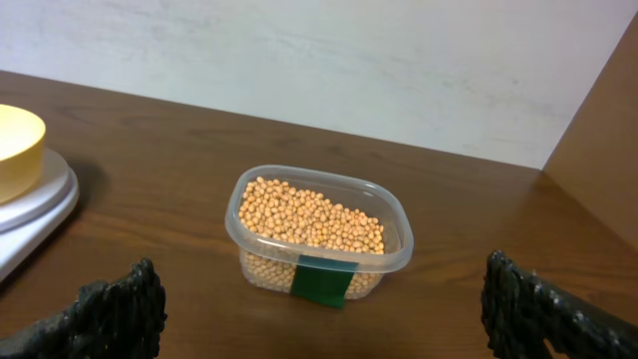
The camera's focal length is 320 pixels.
jaw tips to the white scale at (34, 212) forward along the gripper's axis = 0.155 meters
fingertip distance (the pale yellow bowl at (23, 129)) = 0.328 meters
left or right from the jaws to the white scale = left
